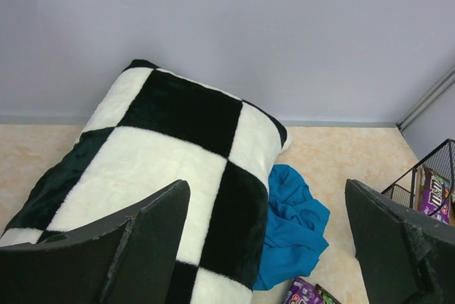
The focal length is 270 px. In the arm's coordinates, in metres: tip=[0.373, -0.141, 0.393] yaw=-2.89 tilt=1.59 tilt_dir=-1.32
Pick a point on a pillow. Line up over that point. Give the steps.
Pillow: pixel (170, 131)
Going straight down, the gripper lands at: (210, 286)
Error right in the image: about -0.084 m
Error up in the image: about 0.188 m
Image right, in the arm's axes = (cos(yaw), sin(yaw)) = (cos(-2.89), sin(-2.89)) = (-0.969, -0.249)
Image up, in the arm's axes = (-sin(yaw), cos(yaw)) = (0.249, -0.969)
Move = error right * image right + error up * image up = -0.084 * (-0.969, -0.249) + 0.188 * (0.249, -0.969) = (0.128, -0.161) m
New position = tip + move = (0.373, -0.141) + (0.128, -0.161) = (0.501, -0.302) m
Length of the move = sqrt(0.128^2 + (-0.161)^2) = 0.206 m
Lined up to begin with (within 0.02 m)? 0.206 >= 0.02, so no
